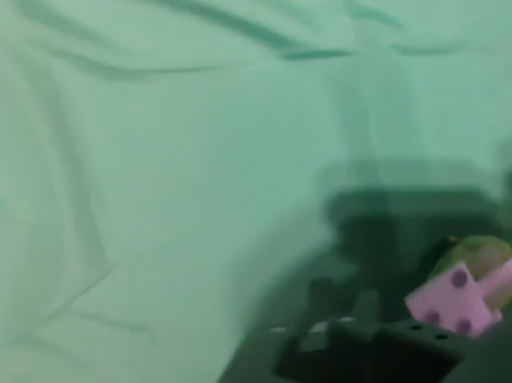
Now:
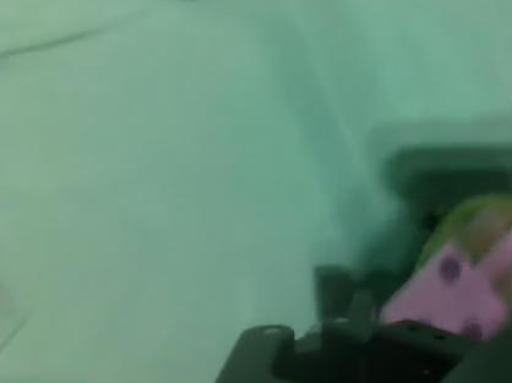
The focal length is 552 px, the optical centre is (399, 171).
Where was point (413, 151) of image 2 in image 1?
[427, 201]
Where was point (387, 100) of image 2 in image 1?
[416, 161]
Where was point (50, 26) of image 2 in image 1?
[184, 60]
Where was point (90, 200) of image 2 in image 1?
[181, 193]
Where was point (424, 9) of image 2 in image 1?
[455, 100]
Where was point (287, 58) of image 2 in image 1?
[350, 116]
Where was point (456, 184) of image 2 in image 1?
[454, 232]
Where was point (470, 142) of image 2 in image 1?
[470, 203]
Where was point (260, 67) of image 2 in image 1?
[329, 119]
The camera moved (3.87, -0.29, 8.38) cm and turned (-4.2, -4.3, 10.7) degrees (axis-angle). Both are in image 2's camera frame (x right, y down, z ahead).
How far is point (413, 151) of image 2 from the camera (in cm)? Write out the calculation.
In image 1: (427, 201)
Lens distortion: small
Corrected for the turn = (427, 201) rotated by (4.2, 4.3, -10.7) degrees = (470, 151)
Parallax in x = 470 − 413 = 57 px
Pixels from centre = 470 − 399 = 71 px
Depth = (focal length × move right − pixels from centre × move ahead) / parallax = (552 × 3.87 − 71 × 8.38) / 57 = (2136.24 − 594.98) / 57 = 1541.26 / 57 = 27.0 cm
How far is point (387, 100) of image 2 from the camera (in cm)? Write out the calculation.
In image 1: (416, 161)
Lens distortion: small
Corrected for the turn = (416, 161) rotated by (4.2, 4.3, -10.7) degrees = (452, 114)
Parallax in x = 452 − 387 = 65 px
Pixels from centre = 452 − 399 = 53 px
Depth = (focal length × move right − pixels from centre × move ahead) / parallax = (552 × 3.87 − 53 × 8.38) / 65 = (2136.24 − 444.14) / 65 = 1692.1 / 65 = 26.0 cm
